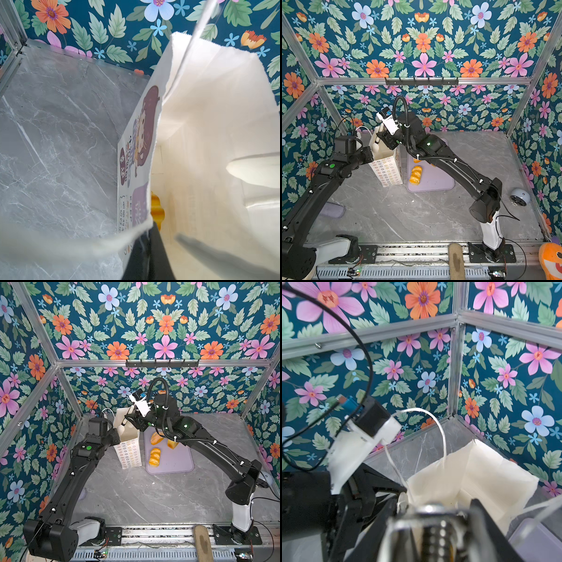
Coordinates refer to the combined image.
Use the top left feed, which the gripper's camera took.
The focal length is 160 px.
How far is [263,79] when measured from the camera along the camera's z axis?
0.152 meters

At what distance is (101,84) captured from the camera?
0.439 meters

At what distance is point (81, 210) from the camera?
1.033 feet

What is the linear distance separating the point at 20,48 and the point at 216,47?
532mm

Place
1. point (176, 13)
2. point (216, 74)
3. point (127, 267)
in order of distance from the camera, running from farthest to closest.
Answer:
1. point (176, 13)
2. point (216, 74)
3. point (127, 267)

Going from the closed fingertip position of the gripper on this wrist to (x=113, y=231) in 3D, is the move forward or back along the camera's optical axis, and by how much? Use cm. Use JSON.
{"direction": "forward", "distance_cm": 21.8}

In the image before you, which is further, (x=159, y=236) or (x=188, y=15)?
(x=188, y=15)

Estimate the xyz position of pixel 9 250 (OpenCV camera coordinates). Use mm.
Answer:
(-216, 173, 272)

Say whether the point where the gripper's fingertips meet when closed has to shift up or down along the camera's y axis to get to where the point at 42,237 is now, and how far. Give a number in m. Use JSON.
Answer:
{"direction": "down", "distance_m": 0.110}

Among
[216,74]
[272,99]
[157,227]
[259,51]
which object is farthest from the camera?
[259,51]

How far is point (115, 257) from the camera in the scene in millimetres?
297

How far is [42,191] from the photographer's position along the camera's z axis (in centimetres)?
31.4

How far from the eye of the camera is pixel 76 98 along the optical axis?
0.407 metres

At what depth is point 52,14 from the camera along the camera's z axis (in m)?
0.404

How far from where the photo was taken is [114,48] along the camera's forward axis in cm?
45.6

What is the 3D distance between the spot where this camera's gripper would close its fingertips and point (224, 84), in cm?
16.7

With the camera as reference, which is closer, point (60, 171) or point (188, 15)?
point (60, 171)

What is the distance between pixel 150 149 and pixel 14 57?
20.72 inches

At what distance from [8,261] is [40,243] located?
0.046 m

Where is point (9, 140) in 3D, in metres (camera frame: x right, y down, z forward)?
(-0.266, 0.000, 0.339)

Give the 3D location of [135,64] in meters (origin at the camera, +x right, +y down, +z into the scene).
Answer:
(-0.011, -0.217, 0.485)

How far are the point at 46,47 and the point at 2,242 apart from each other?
1.482 ft

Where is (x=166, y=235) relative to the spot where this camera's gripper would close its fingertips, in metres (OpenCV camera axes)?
(0.043, 0.109, 0.184)

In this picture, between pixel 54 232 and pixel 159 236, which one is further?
pixel 54 232

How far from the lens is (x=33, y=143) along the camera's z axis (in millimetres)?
345

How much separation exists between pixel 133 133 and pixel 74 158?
0.222m

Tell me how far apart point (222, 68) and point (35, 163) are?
1.189ft
